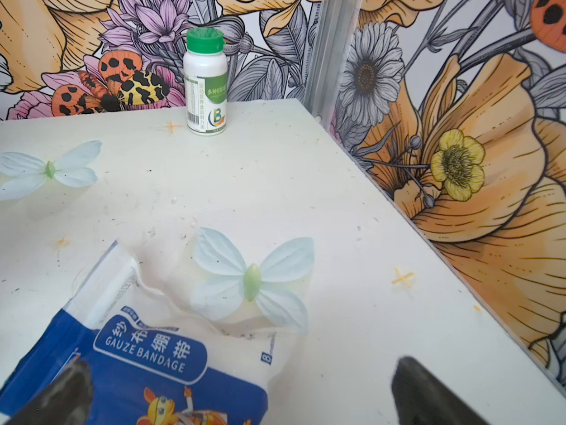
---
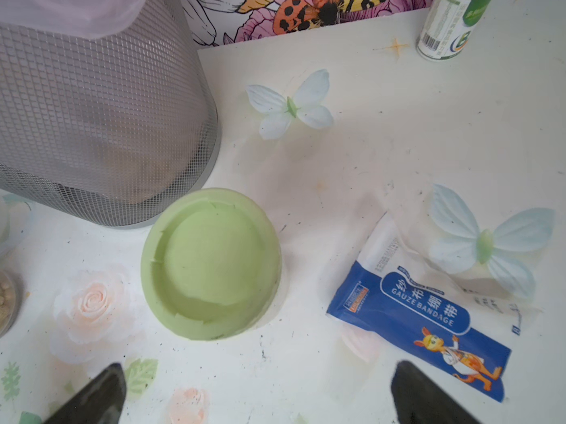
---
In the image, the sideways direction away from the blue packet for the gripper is left.
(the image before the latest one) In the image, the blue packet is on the left.
